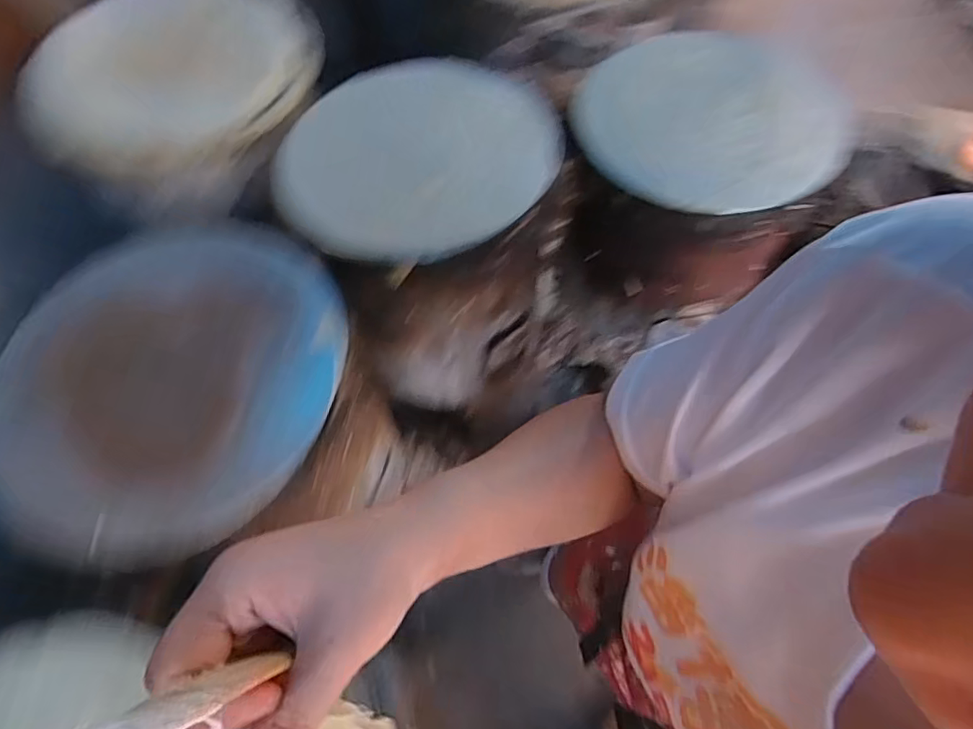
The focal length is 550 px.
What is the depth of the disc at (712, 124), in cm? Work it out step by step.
Edge pixels: (571, 124), (854, 124)
True span ~ 42.4 cm
Span in pixels = 854 - 571 = 283 px
Depth = focal length * true span / span in pixels = 550 * 42.4 / 283 = 82.4 cm
